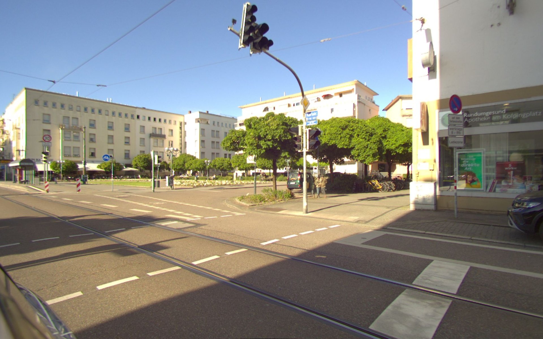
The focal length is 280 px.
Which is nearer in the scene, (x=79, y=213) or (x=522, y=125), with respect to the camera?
(x=522, y=125)

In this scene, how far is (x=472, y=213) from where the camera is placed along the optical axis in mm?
9178

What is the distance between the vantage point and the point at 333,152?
20.9m

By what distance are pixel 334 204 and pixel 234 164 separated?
38124 millimetres

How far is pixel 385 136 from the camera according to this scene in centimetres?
2493

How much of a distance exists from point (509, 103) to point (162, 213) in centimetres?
1274

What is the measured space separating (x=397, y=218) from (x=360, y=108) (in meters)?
49.5

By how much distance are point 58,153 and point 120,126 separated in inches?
575

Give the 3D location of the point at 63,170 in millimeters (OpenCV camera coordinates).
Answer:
(-40099, 366, 55541)

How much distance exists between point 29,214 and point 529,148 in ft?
57.6

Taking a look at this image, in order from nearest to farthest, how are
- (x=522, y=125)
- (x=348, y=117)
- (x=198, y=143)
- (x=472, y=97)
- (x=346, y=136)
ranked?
(x=522, y=125), (x=472, y=97), (x=346, y=136), (x=348, y=117), (x=198, y=143)

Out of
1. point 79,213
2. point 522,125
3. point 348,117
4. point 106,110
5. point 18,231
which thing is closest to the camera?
point 18,231

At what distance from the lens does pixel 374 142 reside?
63.8 ft

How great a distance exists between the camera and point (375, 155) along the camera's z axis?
62.3ft

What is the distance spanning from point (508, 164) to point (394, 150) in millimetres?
16016

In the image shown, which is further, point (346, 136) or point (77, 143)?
point (77, 143)

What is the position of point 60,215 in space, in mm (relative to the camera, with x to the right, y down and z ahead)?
(-7550, 1661, 10298)

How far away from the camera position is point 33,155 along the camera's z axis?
2280 inches

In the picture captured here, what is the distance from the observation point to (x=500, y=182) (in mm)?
9470

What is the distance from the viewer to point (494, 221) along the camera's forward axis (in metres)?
7.73

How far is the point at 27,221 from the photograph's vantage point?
28.9ft

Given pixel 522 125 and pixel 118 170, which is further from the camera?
pixel 118 170

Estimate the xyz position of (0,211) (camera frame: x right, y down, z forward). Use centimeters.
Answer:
(-1073, 168, 1134)
